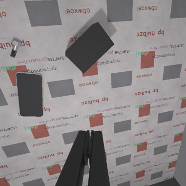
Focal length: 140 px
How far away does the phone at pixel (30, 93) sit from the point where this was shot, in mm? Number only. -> 449
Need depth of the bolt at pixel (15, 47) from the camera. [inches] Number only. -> 15.5
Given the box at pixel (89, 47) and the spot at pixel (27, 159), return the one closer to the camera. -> box at pixel (89, 47)
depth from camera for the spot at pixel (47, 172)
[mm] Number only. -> 591
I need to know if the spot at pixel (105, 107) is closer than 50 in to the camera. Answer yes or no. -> yes
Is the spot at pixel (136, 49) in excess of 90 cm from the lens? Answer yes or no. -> no
